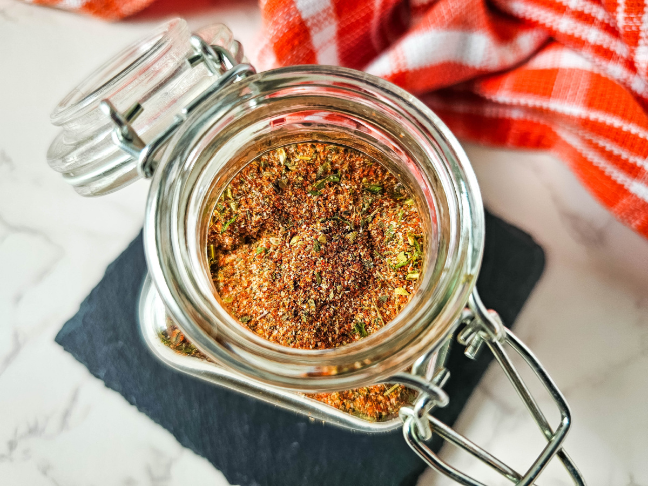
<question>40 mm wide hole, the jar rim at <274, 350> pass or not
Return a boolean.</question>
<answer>False</answer>
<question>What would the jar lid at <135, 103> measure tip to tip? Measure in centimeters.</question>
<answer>It's about 5.8 cm long.</answer>
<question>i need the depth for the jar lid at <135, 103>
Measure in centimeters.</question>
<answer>Approximately 17.1 cm.</answer>
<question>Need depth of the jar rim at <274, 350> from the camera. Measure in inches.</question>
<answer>I'd estimate 6.0 in.</answer>
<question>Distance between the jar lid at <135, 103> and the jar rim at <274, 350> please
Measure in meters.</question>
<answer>That's roughly 0.071 m.</answer>
